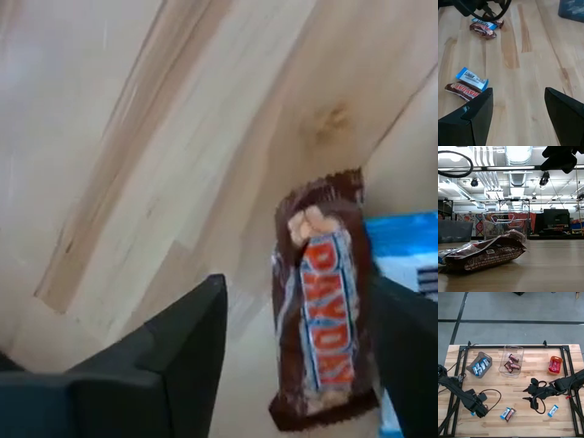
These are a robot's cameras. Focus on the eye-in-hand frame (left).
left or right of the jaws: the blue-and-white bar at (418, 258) right
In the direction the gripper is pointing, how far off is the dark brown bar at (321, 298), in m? 0.012 m
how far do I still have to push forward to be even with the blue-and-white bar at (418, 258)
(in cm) 1.4 cm
